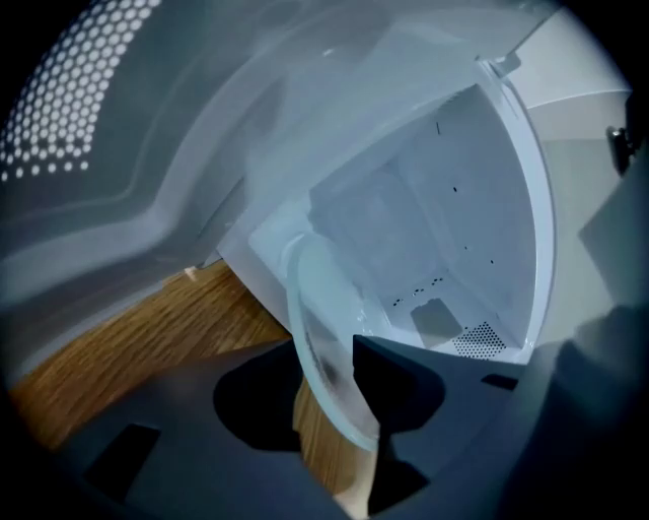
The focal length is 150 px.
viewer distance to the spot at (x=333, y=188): 24.7 centimetres
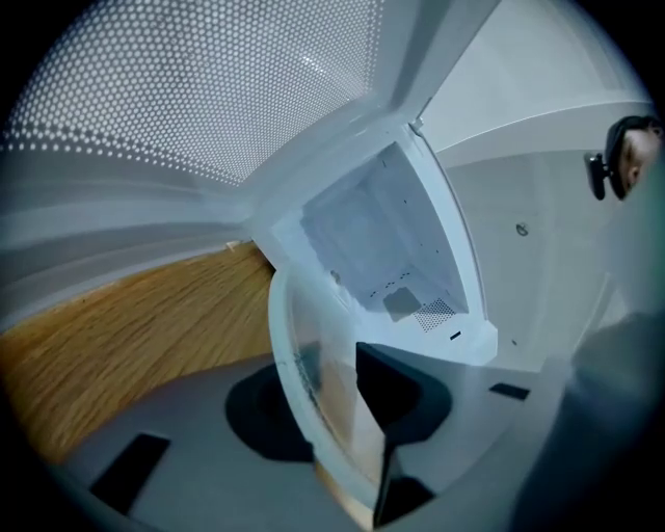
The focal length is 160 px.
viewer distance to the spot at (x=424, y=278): 34.7 centimetres
